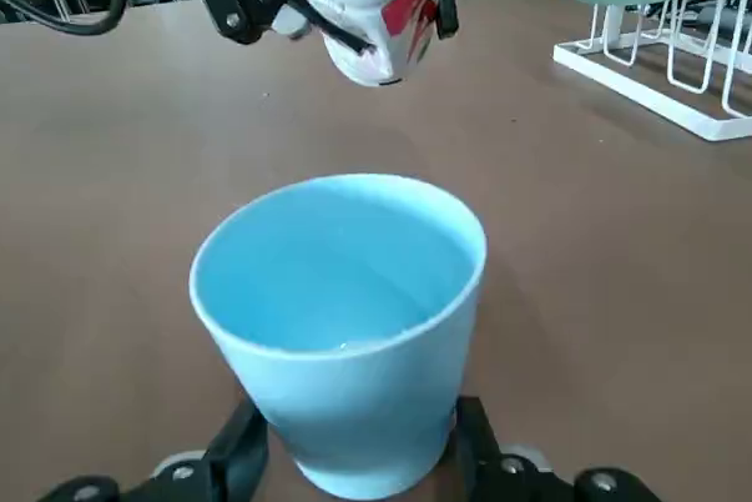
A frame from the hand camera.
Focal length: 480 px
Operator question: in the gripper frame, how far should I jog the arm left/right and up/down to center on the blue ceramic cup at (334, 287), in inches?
left 0.4 in, up 1.5 in

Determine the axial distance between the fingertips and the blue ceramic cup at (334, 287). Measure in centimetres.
about 2.1 cm

